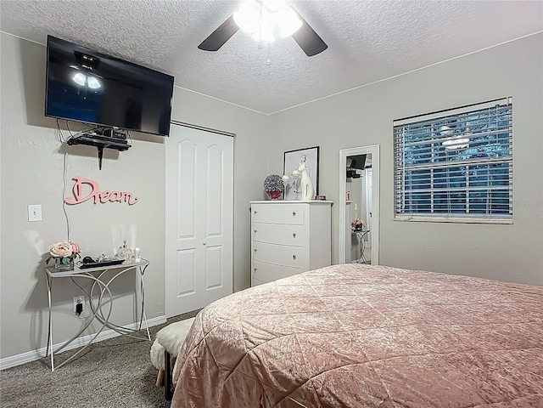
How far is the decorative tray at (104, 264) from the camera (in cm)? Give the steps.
Edges: (79, 267), (124, 261)
Actual size ≈ 37.3 cm
Size in pixels = √((124 − 79)² + (267 − 261)²) = 45 px
Focal length ≈ 300 px
Depth = focal length × actual size ÷ size in pixels = 300 × 37.3 ÷ 45 = 248.7 cm
